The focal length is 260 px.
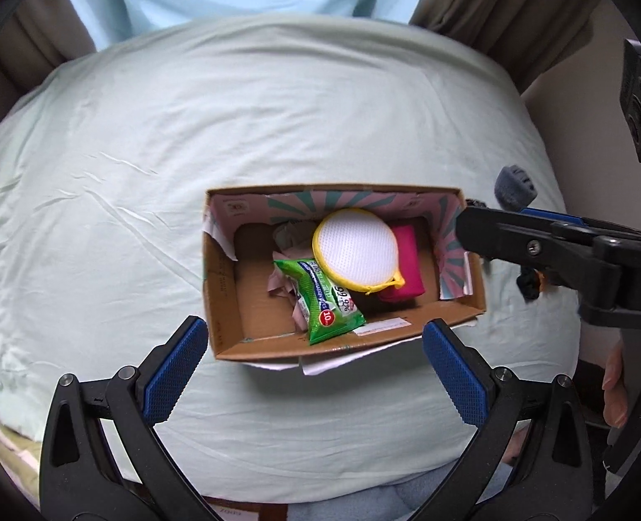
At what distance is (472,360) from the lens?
7.6 cm

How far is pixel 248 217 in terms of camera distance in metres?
0.31

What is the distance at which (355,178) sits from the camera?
37.3 centimetres

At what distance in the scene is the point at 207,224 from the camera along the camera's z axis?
23.5 cm

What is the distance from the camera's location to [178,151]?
338 millimetres

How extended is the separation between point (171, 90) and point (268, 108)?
21.4cm

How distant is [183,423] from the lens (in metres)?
0.27

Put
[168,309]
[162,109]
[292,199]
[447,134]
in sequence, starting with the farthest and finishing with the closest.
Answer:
1. [447,134]
2. [162,109]
3. [168,309]
4. [292,199]

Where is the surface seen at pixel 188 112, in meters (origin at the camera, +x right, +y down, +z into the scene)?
(-0.233, -0.257, 0.350)

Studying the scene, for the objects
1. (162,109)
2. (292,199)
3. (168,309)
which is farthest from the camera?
(162,109)

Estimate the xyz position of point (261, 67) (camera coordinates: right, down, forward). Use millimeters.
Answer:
(-114, -374, 385)

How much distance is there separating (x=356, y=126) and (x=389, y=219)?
6.98 inches

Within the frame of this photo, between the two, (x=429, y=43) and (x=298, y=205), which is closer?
(x=298, y=205)

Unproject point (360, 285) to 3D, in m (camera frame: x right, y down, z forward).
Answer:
(0.042, 0.027, 0.266)

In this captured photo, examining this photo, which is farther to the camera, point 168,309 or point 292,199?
point 168,309

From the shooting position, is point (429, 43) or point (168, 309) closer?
point (168, 309)

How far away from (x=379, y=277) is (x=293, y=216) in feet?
0.43

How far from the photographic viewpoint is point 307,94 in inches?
15.31

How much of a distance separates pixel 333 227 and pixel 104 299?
0.36m

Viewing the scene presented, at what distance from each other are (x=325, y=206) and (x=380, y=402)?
0.28 m

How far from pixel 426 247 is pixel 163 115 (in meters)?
0.51

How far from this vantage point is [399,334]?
247 mm

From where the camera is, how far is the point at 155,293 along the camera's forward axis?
0.30 meters
